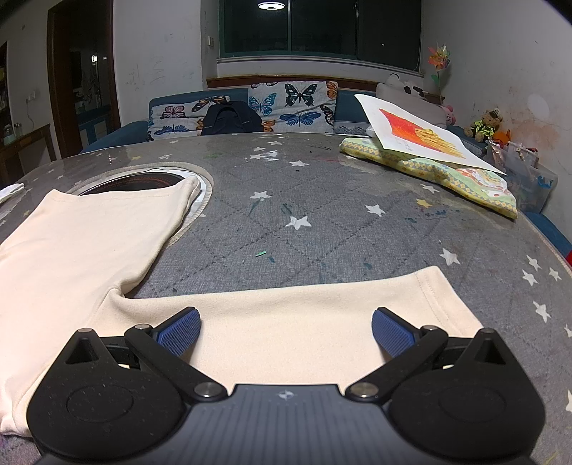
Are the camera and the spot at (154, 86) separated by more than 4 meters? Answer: nope
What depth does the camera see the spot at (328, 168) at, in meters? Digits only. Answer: 0.37
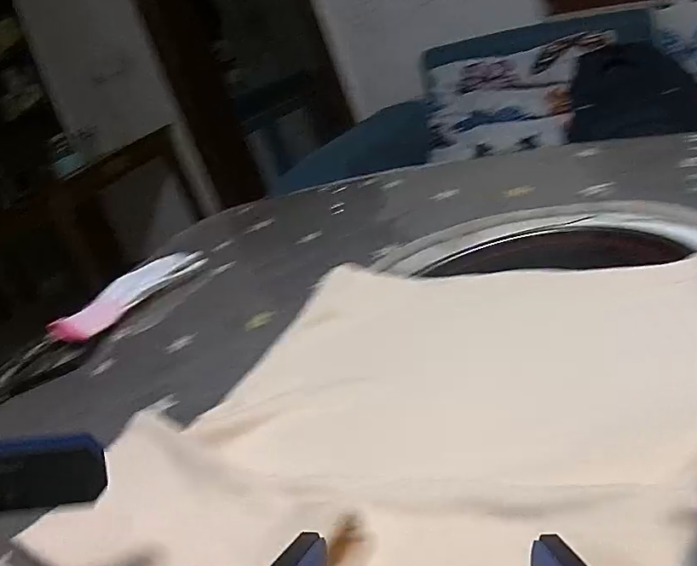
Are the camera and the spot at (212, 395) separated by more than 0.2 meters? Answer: yep
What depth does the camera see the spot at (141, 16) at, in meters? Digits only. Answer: 2.66
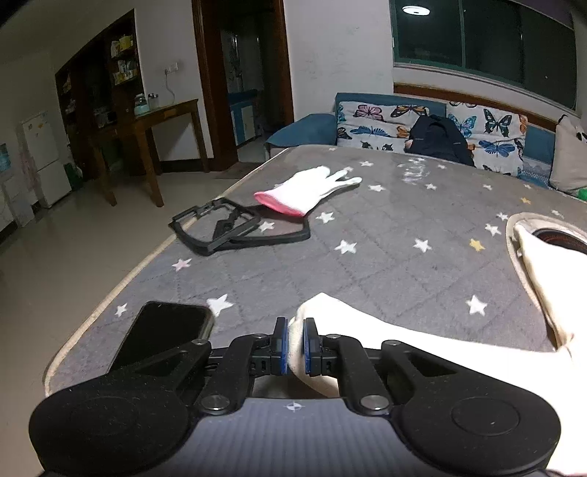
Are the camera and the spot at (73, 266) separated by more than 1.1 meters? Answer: yep
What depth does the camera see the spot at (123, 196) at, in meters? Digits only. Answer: 2.46
